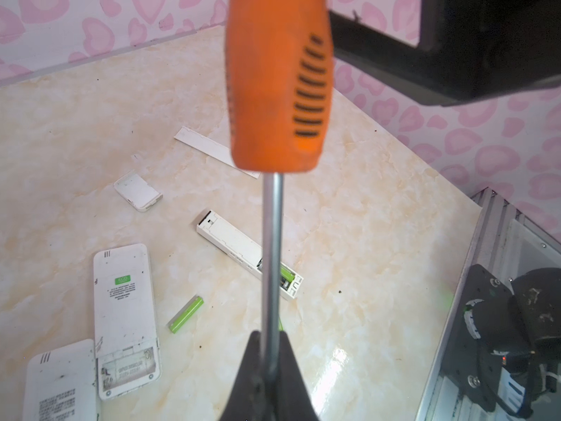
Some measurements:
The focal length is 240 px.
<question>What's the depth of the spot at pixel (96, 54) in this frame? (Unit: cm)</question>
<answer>43.5 centimeters</answer>
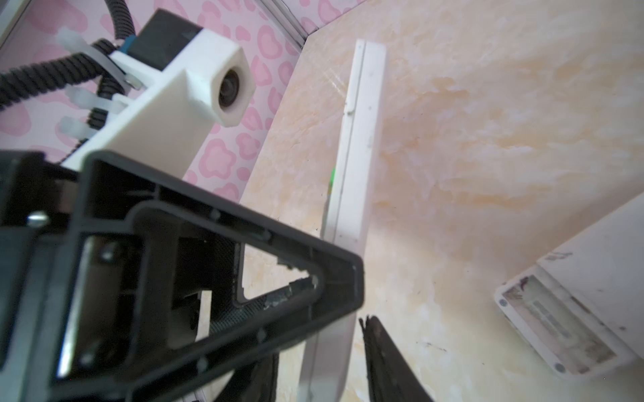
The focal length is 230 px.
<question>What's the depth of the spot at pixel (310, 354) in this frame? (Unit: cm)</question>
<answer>7.4 centimeters</answer>
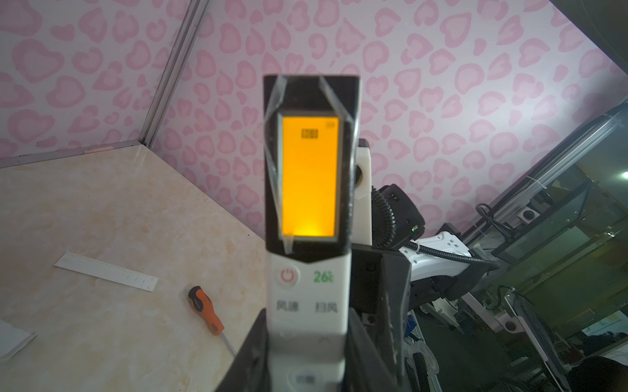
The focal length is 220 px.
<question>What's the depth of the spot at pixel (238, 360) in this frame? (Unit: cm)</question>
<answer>6.6 centimeters</answer>
